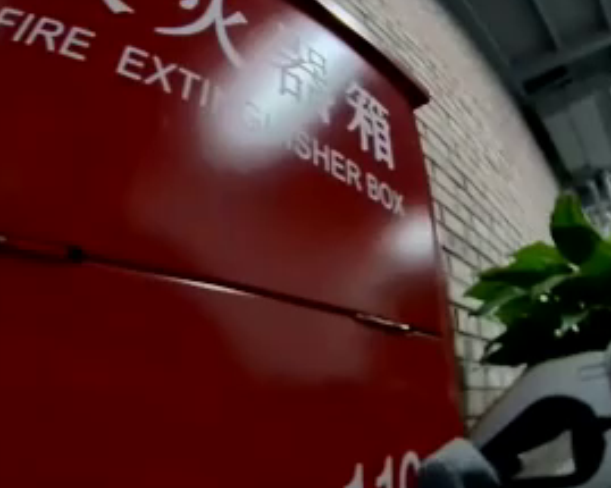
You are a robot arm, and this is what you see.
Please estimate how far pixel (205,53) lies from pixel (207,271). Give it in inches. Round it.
4 in.
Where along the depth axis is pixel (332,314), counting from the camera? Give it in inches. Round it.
6 in.
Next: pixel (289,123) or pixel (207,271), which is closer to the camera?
Pixel (207,271).
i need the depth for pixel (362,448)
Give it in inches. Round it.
5 in.
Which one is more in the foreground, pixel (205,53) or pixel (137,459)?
Pixel (137,459).
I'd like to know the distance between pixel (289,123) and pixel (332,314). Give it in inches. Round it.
4 in.
